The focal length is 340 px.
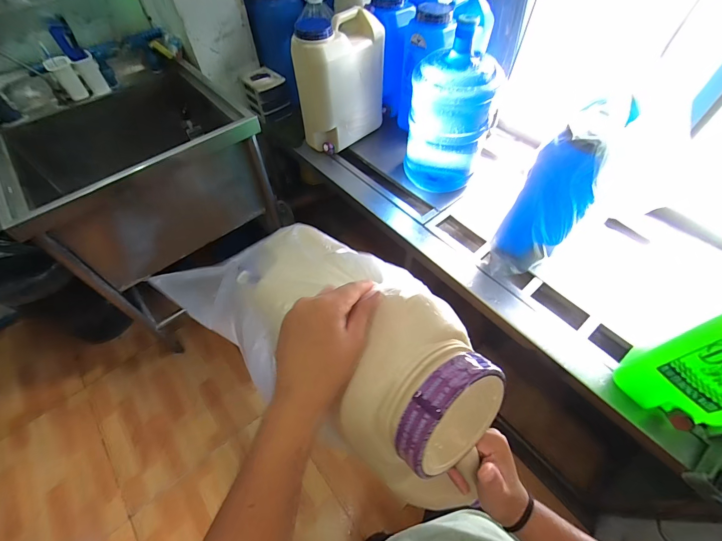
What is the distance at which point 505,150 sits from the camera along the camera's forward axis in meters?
1.421

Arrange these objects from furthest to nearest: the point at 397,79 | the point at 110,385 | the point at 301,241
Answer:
the point at 110,385 > the point at 397,79 > the point at 301,241

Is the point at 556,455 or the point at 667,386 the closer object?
the point at 667,386

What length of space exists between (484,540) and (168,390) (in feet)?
4.672

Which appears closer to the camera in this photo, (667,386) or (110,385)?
(667,386)

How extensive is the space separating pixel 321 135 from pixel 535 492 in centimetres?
163.5

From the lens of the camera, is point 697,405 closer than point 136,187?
Yes

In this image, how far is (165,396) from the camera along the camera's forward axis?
1.463 m

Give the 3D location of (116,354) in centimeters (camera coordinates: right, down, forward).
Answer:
(-120.8, 41.3, 166.2)

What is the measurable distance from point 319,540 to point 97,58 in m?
2.016

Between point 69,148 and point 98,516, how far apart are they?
147.1 cm

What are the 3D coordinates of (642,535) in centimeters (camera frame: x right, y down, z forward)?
(86.6, 81.3, 103.2)

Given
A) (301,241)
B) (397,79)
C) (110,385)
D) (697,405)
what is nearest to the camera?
(301,241)

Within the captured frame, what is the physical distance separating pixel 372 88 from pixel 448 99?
0.460 m

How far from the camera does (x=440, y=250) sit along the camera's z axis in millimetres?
1105

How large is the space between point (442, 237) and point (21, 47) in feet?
5.773

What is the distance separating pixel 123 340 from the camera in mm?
1685

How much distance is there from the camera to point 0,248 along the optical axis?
4.695ft

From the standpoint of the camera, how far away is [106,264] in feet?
3.888

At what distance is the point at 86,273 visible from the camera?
44.35 inches

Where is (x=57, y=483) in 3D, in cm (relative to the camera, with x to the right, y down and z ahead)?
(-121.7, 85.7, 134.9)

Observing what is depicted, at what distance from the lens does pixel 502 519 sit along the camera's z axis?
14.58 inches

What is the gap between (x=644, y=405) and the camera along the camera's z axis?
80.0cm
